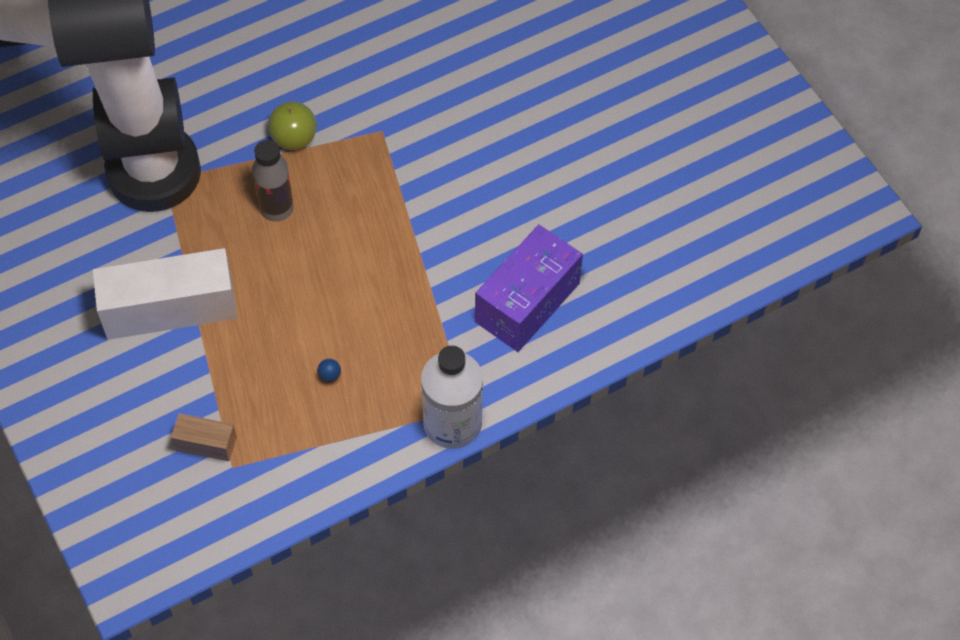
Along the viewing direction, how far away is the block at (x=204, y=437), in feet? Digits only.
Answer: 7
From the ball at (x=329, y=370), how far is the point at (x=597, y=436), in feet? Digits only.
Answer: 3
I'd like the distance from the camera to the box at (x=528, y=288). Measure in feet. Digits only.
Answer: 7
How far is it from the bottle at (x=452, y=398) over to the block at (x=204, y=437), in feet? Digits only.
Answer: 1
